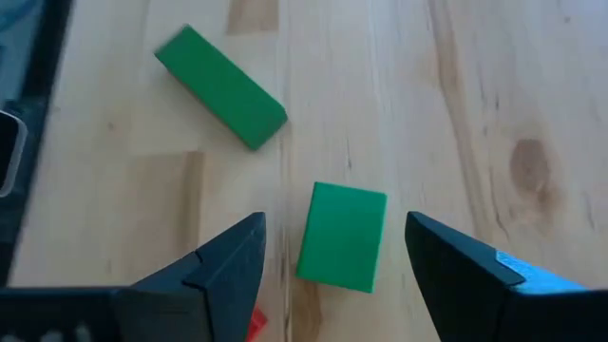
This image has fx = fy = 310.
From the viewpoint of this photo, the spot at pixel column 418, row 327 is 0.127 metres away.
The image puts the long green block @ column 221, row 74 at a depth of 0.154 metres.
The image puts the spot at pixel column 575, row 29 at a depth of 0.159 metres.
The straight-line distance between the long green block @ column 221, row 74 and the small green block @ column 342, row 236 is 0.099 metres.
